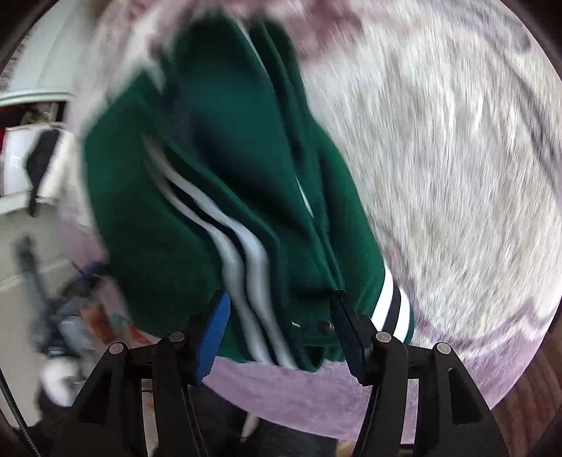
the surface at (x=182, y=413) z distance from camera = 4 cm
